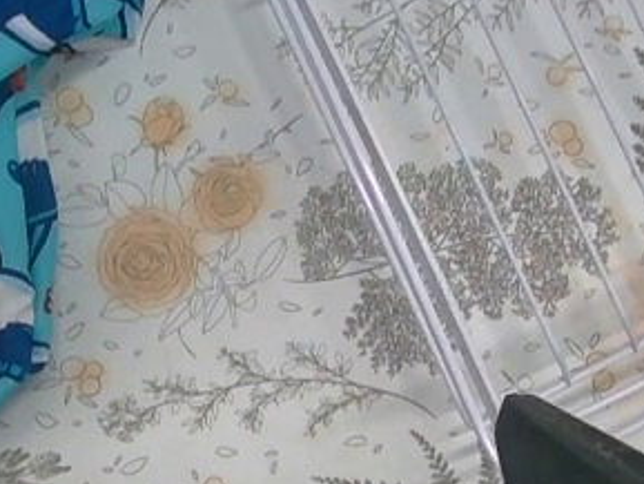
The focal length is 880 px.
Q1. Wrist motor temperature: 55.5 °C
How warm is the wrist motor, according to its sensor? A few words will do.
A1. 55.5 °C

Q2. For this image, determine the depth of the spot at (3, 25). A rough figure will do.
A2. Looks like 0.30 meters.

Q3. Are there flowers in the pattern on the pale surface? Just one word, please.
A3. Yes

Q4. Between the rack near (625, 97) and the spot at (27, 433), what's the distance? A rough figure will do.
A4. About 0.28 meters apart.

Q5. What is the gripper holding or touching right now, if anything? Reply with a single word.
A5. Nothing

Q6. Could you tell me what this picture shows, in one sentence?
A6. A white wire rack sits on a pale surface printed with orange roses and grey plant sprigs, with a patterned blue cloth at the left and a dark object poking in at the lower right.

